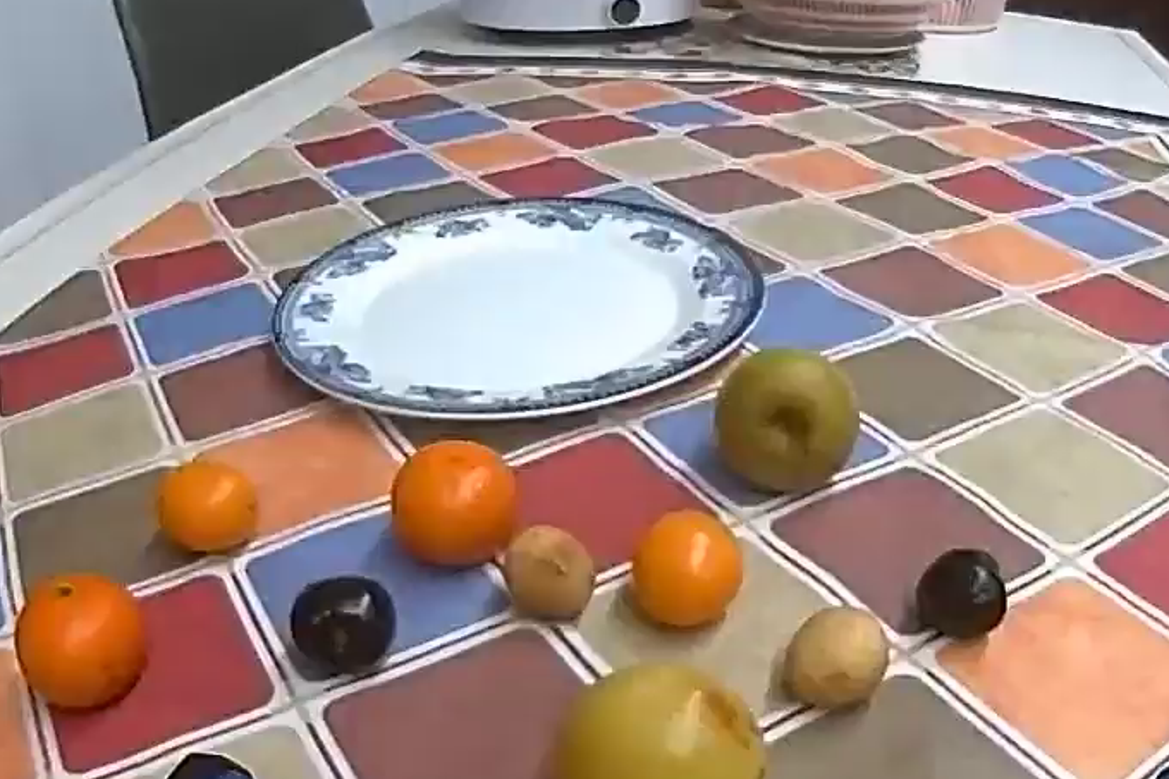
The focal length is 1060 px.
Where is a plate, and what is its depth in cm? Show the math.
Position in the image: (520, 306)
Edge pixels: (274, 343), (761, 277)
Apparent span = sqrt((761 - 274)**2 + (343 - 277)**2) = 491 px
Real span ~ 21.6 cm
Depth = focal length * real span / apparent span = 1060 * 21.6 / 491 = 46.6 cm
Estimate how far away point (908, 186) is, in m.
0.632
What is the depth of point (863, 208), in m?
0.599
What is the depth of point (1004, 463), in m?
0.383
